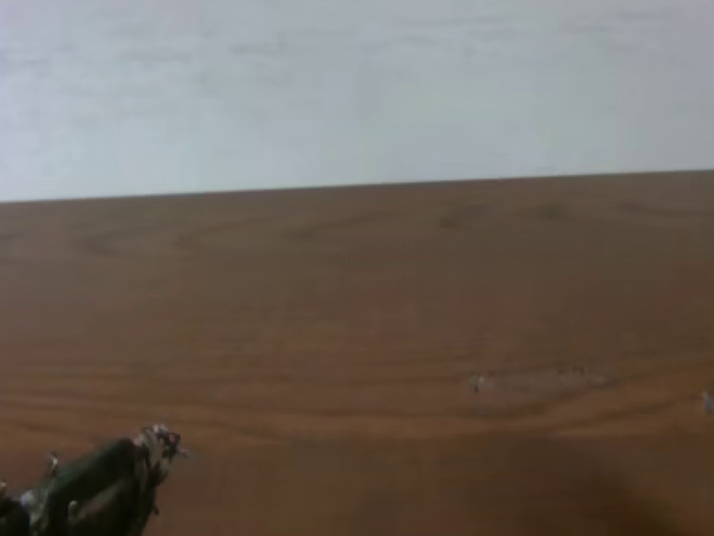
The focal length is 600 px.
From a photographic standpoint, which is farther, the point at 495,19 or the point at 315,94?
the point at 315,94

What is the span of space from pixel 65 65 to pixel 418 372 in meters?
0.47

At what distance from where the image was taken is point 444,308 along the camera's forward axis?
0.42 metres

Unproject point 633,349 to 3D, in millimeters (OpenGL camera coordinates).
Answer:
(175, -51, -356)

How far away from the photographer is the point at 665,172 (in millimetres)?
572

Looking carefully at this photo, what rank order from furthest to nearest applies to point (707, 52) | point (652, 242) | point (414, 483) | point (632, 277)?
point (707, 52)
point (652, 242)
point (632, 277)
point (414, 483)

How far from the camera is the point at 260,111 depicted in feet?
1.97

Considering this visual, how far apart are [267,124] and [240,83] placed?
4.5 cm

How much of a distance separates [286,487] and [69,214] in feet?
1.48

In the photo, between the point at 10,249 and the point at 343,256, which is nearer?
the point at 343,256

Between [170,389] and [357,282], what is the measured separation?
15.4cm

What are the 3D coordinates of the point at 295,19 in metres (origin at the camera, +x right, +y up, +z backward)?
(-0.054, 0.225, -0.552)

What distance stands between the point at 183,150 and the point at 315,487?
0.43 meters

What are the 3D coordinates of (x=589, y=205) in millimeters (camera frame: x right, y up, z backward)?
(215, 58, -529)

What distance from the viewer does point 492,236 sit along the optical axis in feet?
1.65

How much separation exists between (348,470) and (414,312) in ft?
0.46

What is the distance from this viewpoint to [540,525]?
0.866 feet

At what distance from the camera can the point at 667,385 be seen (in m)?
0.33

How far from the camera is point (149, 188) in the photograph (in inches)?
26.06

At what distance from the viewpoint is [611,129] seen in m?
0.56

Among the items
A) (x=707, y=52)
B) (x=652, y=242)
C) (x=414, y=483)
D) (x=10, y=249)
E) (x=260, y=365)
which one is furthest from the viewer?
(x=10, y=249)

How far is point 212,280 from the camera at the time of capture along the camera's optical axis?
19.47 inches

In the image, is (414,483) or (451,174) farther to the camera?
(451,174)
